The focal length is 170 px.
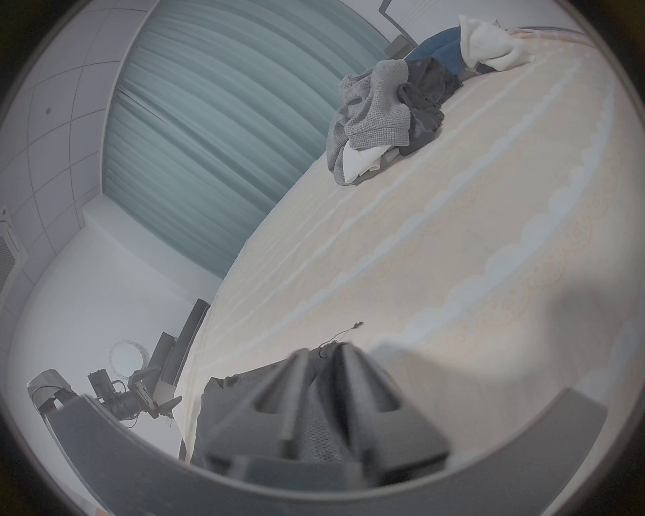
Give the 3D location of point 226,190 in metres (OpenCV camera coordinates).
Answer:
(-0.964, -0.681, 1.568)

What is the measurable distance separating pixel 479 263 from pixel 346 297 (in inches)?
4.02

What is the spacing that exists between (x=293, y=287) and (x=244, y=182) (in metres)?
1.648

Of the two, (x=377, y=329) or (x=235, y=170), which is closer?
(x=377, y=329)

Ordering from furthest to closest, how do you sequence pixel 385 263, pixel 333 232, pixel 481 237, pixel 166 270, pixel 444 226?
pixel 166 270 > pixel 333 232 > pixel 385 263 > pixel 444 226 > pixel 481 237

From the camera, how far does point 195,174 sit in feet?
4.702

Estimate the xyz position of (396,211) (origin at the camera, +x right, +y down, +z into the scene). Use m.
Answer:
(0.073, -0.045, 0.159)

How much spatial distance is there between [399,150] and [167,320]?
3.027 m

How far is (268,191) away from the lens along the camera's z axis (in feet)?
5.164

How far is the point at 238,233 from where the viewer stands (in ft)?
6.281

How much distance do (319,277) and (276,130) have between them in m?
1.515

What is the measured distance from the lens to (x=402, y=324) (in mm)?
97

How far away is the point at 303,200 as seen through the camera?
1.756 feet

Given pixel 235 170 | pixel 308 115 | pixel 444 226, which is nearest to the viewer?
pixel 444 226

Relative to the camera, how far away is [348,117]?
27.0 centimetres

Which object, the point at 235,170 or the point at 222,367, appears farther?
the point at 235,170

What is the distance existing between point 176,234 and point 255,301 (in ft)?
8.146

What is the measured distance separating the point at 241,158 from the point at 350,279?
169.4 cm

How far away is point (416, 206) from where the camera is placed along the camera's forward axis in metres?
0.141

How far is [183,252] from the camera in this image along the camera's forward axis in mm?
2142

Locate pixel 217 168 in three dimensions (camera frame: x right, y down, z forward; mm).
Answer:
(-1010, -867, 1409)

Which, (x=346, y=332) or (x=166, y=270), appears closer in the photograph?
(x=346, y=332)

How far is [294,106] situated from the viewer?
108.1cm
